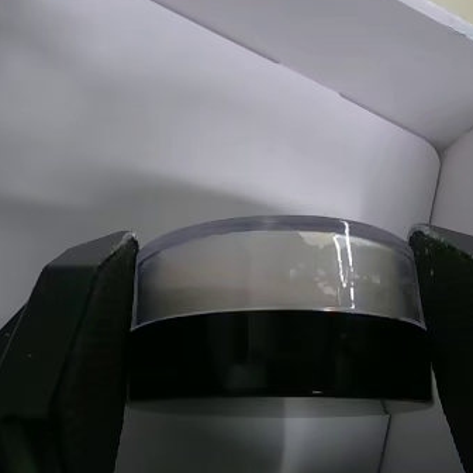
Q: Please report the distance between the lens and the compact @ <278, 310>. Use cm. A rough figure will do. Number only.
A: 7
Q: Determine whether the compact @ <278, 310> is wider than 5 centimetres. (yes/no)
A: no
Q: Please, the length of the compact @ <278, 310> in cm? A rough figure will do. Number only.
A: 4
